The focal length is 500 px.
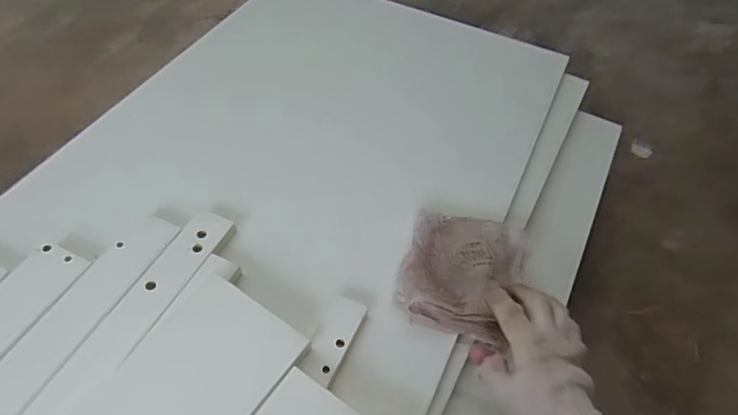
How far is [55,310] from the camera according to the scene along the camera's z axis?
21.27 inches

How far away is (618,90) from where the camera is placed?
1.109 metres

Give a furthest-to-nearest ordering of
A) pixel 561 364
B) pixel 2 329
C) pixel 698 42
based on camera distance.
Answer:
pixel 698 42 → pixel 2 329 → pixel 561 364

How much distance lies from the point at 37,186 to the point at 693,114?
1.181 meters

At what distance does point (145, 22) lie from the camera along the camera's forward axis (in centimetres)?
120.1

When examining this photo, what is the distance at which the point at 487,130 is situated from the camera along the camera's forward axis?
31.49 inches

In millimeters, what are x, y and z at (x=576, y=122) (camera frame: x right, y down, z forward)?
(343, -141, 824)

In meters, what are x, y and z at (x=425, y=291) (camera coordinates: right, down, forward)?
(0.063, 0.094, 0.555)

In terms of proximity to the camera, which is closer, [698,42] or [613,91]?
[613,91]

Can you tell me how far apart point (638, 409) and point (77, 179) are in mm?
845

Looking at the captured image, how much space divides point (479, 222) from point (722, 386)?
465 millimetres

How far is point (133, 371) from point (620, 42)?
1266 mm

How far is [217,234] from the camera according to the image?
1.996 feet

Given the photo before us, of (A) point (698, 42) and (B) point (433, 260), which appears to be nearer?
(B) point (433, 260)

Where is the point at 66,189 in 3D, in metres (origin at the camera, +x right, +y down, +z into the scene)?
(-0.390, -0.024, 0.641)

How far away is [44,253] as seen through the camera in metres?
0.581

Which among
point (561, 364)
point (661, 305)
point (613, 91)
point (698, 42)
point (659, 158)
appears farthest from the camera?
point (698, 42)

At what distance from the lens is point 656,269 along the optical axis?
808 millimetres

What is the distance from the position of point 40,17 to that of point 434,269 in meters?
1.141

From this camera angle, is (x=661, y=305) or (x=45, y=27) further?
(x=45, y=27)

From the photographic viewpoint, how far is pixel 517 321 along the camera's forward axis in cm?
48.9

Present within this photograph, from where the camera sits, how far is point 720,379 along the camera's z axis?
0.741 m

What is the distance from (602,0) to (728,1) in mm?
306
